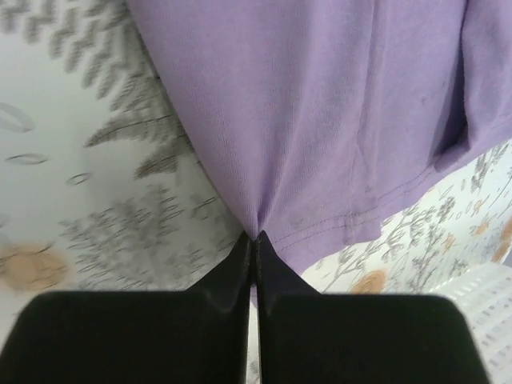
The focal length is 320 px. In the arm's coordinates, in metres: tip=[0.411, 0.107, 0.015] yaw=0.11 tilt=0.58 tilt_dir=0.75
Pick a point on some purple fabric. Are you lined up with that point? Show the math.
Purple fabric: pixel (326, 111)
Going straight down, the gripper lands at: (250, 232)
Error right in the image ~ 0.038 m
Error up in the image ~ 0.053 m
Image right, in the arm's axes = (cos(yaw), sin(yaw)) = (cos(0.11), sin(0.11)) = (0.994, 0.110)
Image up, in the arm's axes = (-sin(yaw), cos(yaw)) = (-0.110, 0.994)
Move = error right * image right + error up * image up = 0.038 * (0.994, 0.110) + 0.053 * (-0.110, 0.994) = (0.032, 0.057) m
Target = tip + move = (0.411, 0.107) + (0.032, 0.057) = (0.443, 0.164) m
Distance to move = sqrt(0.032**2 + 0.057**2) = 0.065 m
Lined up (within 0.02 m)? 0.065 >= 0.02, so no
